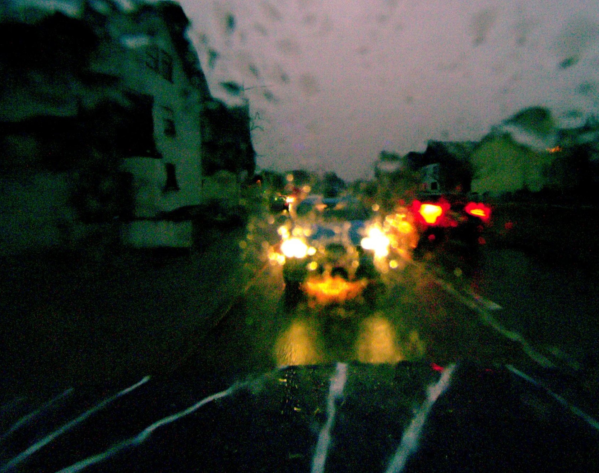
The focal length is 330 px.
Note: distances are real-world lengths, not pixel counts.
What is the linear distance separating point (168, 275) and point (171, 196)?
10.9 m

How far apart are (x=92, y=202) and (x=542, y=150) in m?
40.5

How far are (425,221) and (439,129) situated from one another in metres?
50.9

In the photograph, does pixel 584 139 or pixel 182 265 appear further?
pixel 584 139

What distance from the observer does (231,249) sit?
10.7 m

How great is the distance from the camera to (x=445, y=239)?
724 centimetres

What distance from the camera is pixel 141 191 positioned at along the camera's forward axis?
12.0 metres

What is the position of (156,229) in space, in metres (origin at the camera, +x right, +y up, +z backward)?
(-3.50, 0.22, -8.76)

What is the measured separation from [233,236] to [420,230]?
26.6 ft

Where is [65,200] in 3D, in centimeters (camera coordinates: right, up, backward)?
(-561, 92, -876)

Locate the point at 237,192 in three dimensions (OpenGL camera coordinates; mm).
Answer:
(-5306, 4011, -29903)

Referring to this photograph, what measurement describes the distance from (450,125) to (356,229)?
56.2 meters

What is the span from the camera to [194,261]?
8941 mm

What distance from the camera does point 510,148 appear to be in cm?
3456

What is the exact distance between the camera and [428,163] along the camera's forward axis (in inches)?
2224

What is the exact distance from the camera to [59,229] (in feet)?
29.1

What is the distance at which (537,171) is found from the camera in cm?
3220

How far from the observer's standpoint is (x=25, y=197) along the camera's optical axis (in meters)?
8.78

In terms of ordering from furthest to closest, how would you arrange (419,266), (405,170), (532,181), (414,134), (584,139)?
(405,170) > (414,134) > (532,181) > (584,139) > (419,266)

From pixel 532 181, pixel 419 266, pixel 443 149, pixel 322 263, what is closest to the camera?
pixel 322 263

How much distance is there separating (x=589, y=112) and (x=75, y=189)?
40.2 meters

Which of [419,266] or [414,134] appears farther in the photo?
[414,134]

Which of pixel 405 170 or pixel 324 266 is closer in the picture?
pixel 324 266
